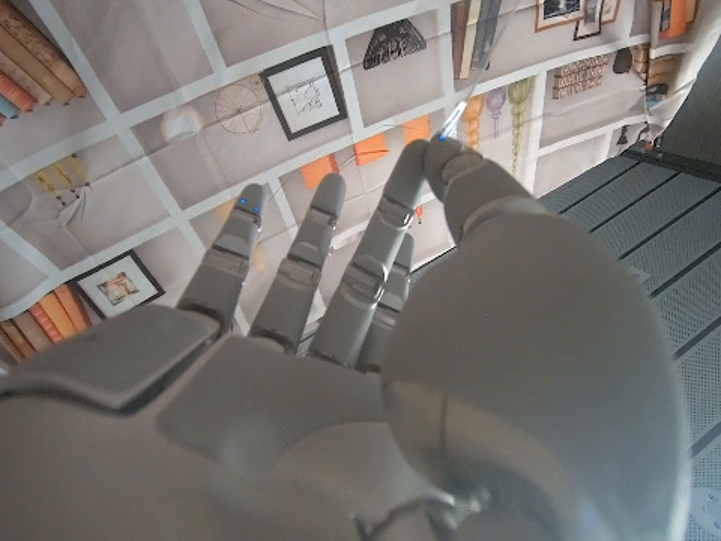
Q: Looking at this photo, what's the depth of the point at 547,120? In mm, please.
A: 735 mm
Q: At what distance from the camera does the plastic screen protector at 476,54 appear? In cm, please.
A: 60.3 cm
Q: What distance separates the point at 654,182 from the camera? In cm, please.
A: 177.2 cm
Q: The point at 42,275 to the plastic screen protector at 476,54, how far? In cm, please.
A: 78.4 cm
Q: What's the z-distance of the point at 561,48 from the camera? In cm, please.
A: 66.2 cm
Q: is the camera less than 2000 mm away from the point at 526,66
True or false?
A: True
